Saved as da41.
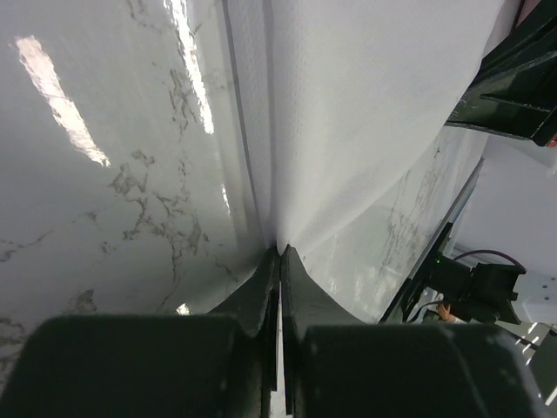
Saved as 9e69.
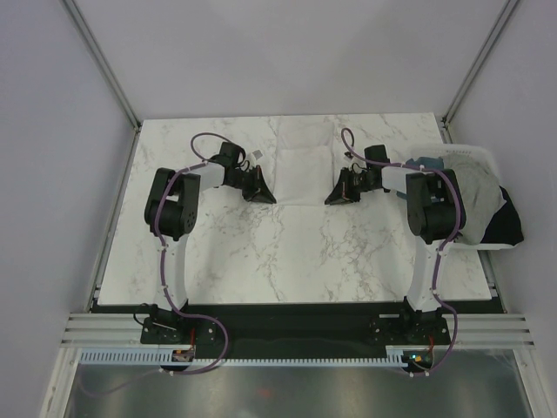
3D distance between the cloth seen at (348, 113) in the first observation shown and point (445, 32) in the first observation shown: 8.4 centimetres
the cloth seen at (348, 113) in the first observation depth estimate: 14.3 centimetres
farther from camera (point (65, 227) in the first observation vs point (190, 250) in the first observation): point (190, 250) in the first observation
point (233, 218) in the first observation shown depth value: 12.1 centimetres
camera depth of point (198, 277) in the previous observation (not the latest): 11.8 centimetres
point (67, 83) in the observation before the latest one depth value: 6.4 centimetres
